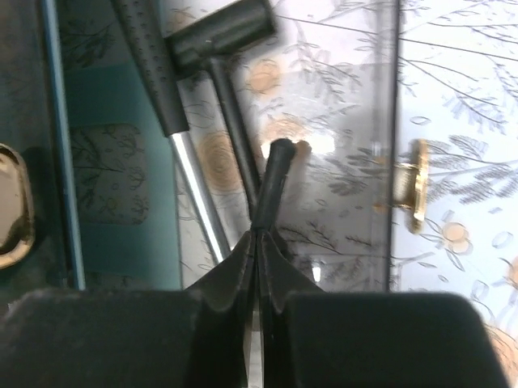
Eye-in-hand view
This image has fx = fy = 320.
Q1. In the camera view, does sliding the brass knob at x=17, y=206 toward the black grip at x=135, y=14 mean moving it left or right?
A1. right

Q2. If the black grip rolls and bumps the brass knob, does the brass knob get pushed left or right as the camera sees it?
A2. left

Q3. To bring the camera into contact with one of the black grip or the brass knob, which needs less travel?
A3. the brass knob

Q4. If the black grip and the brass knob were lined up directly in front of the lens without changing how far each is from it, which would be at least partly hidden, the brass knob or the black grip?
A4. the black grip

